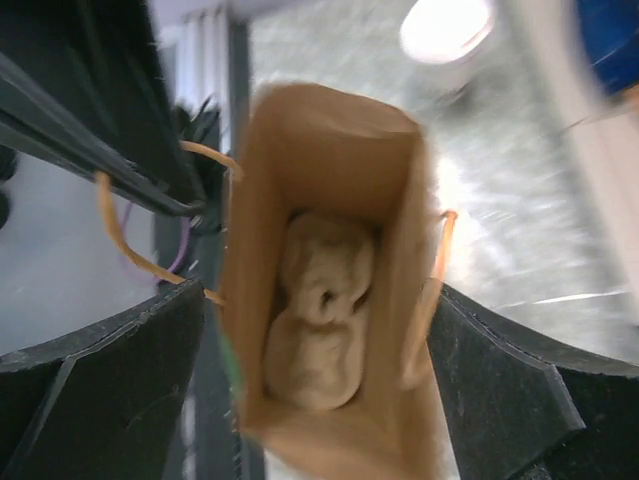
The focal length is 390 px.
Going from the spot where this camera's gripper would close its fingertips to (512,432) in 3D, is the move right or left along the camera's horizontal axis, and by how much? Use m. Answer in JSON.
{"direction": "right", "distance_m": 0.042}

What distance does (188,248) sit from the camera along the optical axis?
0.563 metres

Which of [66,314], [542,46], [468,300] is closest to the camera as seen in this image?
[468,300]

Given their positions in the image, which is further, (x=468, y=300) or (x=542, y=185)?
(x=542, y=185)

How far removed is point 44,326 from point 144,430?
632mm

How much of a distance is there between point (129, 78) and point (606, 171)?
47.9 centimetres

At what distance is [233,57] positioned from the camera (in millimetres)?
640

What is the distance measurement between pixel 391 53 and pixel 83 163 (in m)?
0.531

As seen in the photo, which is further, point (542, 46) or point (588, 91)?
point (542, 46)

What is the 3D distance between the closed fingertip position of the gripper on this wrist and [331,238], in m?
0.304

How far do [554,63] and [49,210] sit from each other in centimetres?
78.5

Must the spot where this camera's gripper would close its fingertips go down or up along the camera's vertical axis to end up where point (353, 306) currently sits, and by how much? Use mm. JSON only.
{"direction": "down", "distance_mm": 58}

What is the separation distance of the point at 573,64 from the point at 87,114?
53.5 cm

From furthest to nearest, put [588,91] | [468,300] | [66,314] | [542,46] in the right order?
[66,314], [542,46], [588,91], [468,300]

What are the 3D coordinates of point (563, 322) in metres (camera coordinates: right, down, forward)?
(0.259, 0.092, 0.425)

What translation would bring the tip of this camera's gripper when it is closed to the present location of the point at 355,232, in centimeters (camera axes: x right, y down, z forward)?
(3.8, -2.5, 30.1)

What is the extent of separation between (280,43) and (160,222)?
33.8 cm

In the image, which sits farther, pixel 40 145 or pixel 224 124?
pixel 224 124

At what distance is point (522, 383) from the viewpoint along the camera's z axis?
7.3 centimetres

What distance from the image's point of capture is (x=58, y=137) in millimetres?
115

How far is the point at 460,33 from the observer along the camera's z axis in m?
0.411

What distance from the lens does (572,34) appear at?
0.469 m

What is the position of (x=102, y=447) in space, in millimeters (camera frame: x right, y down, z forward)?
(-48, 45, 83)

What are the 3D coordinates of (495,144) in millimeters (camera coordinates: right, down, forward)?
(213, -118, 493)

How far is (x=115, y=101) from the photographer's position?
12.4 centimetres

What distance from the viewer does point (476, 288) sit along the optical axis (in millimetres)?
457

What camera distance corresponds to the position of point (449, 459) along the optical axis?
16.55 inches
